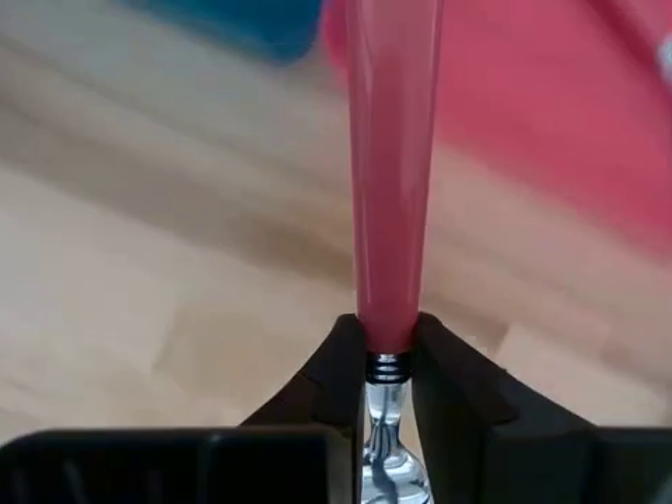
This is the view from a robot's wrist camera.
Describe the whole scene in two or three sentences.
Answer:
Two black gripper fingers pinch a utensil with a smooth pink handle and a shiny metal end. Behind it is a blurry, light wooden surface. A large pinkish-red object lies at the upper right, and part of a blue object shows at the top left.
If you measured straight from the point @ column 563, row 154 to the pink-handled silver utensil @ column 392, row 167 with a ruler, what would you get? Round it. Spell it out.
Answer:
Sixteen centimetres
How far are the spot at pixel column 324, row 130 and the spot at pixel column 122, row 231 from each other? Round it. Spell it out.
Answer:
Ten centimetres
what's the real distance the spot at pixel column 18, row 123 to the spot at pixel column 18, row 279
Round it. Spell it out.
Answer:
Seven centimetres
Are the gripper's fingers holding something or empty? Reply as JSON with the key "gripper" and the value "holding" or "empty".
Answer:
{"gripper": "holding"}
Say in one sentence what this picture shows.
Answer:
A black gripper is holding a utensil with a pink handle and a shiny silver end above a light wooden surface.
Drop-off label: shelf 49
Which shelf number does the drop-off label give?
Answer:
The label gives shelf 49.
